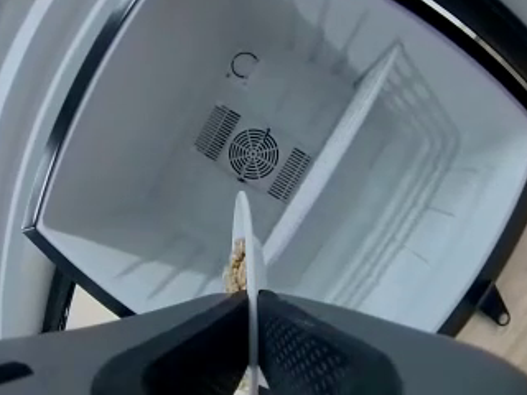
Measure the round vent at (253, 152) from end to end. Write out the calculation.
Real size ~ 8.4 cm
Edge pixels: (253, 129), (253, 180)
Size in pixels = 180 - 129 = 51 px
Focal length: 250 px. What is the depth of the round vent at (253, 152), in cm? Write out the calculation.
Distance from the camera = focal length * real size / size in pixels = 250 * 8.4 / 51 = 41.2 cm
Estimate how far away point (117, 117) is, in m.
0.26
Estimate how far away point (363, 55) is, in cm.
27.4
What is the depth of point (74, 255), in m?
0.23
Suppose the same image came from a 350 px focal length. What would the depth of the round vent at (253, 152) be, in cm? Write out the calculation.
Distance from the camera = focal length * real size / size in pixels = 350 * 8.4 / 51 = 57.6 cm
